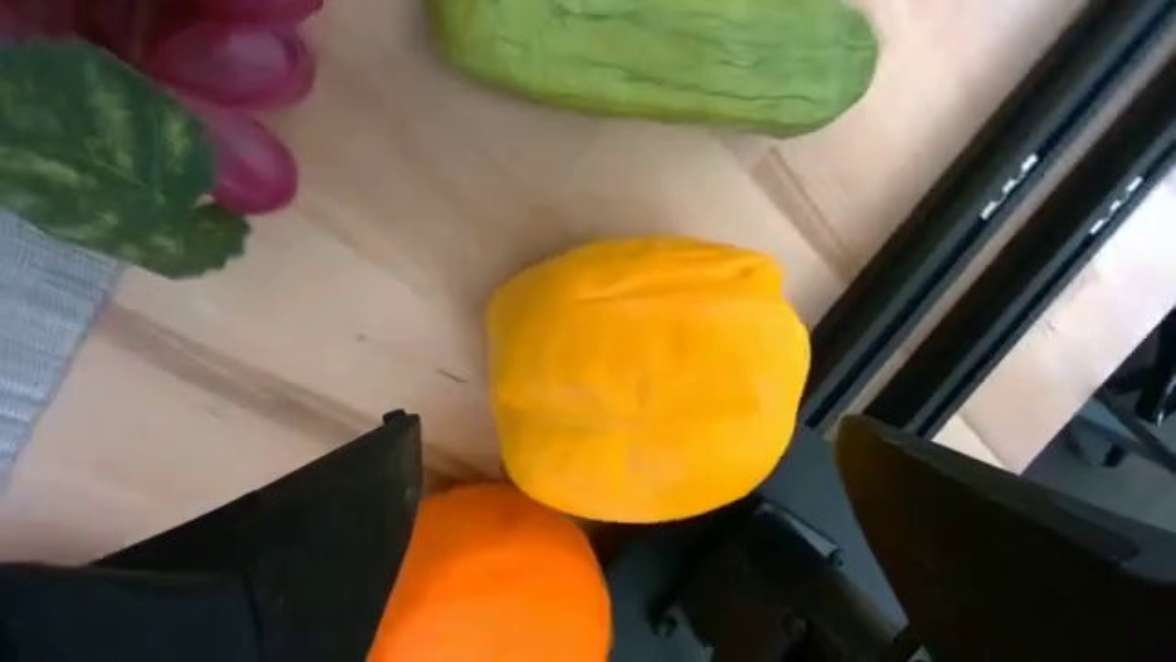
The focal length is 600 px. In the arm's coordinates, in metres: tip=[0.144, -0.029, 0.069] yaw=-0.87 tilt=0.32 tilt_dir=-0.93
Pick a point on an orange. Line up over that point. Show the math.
Orange: pixel (497, 580)
Going straight down, the gripper lands at: (583, 362)
Gap right in the image ≈ -0.024 m
Gap up in the image ≈ -0.062 m
Image right, in the arm's axes = (cos(yaw), sin(yaw)) = (cos(-0.87), sin(-0.87)) = (0.645, -0.764)
Image up, in the arm's axes = (-sin(yaw), cos(yaw)) = (0.764, 0.645)
Move = gap right · image right + gap up · image up = -0.024 · (0.645, -0.764) + (-0.062) · (0.764, 0.645) = (-0.063, -0.022) m
Goal = tip + move = (0.144, -0.029) + (-0.063, -0.022) = (0.081, -0.051) m
Length of the move = √((-0.063)² + (-0.022)²) = 0.067 m
Already lined up (within 0.02 m)? 0.067 ≥ 0.02, so no
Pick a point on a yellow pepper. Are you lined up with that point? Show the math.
Yellow pepper: pixel (647, 376)
Going straight down, the gripper lands at: (583, 362)
Gap right in the image ≈ 0.014 m
Gap up in the image ≈ -0.004 m
Image right, in the arm's axes = (cos(yaw), sin(yaw)) = (cos(-0.87), sin(-0.87)) = (0.645, -0.764)
Image up, in the arm's axes = (-sin(yaw), cos(yaw)) = (0.764, 0.645)
Move = gap right · image right + gap up · image up = 0.014 · (0.645, -0.764) + (-0.004) · (0.764, 0.645) = (0.006, -0.013) m
Goal = tip + move = (0.144, -0.029) + (0.006, -0.013) = (0.150, -0.042) m
Length of the move = √(0.006² + (-0.013)²) = 0.014 m
Lined up (within 0.02 m)? 0.014 < 0.02, so yes
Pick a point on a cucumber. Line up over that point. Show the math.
Cucumber: pixel (653, 54)
Going straight down, the gripper lands at: (583, 362)
Gap right in the image ≈ 0.021 m
Gap up in the image ≈ 0.067 m
Image right, in the arm's axes = (cos(yaw), sin(yaw)) = (cos(-0.87), sin(-0.87)) = (0.645, -0.764)
Image up, in the arm's axes = (-sin(yaw), cos(yaw)) = (0.764, 0.645)
Move = gap right · image right + gap up · image up = 0.021 · (0.645, -0.764) + 0.067 · (0.764, 0.645) = (0.065, 0.027) m
Goal = tip + move = (0.144, -0.029) + (0.065, 0.027) = (0.209, -0.002) m
Length of the move = √(0.065² + 0.027²) = 0.070 m
Already lined up (within 0.02 m)? 0.070 ≥ 0.02, so no
